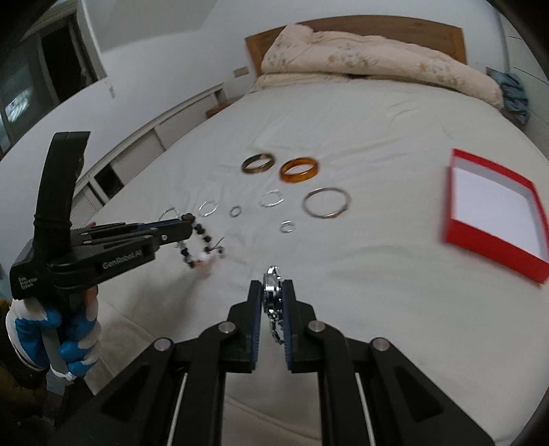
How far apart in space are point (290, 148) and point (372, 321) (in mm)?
398

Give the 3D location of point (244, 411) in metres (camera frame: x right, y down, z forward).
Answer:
(-0.024, 0.165, 0.139)

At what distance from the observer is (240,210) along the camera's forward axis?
34.5cm

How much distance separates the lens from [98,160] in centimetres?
94.7

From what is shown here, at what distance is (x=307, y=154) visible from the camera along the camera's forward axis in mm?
415

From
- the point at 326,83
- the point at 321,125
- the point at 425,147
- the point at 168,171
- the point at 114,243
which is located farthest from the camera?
the point at 326,83

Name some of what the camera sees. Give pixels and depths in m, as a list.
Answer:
- watch (272,292): 0.111 m

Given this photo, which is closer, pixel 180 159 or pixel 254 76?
pixel 180 159

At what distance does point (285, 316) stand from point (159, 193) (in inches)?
21.03

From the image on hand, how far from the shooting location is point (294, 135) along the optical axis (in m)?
0.505

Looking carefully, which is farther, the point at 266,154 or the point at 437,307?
the point at 266,154

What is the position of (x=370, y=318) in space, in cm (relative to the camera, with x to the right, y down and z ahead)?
(9.5, 8.4, 17.3)

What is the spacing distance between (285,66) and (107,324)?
156.1 cm

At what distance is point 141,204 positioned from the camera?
0.503 metres

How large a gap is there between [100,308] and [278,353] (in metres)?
0.333

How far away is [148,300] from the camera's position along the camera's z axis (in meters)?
0.262

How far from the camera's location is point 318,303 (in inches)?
7.93

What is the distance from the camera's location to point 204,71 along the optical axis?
1.506 m
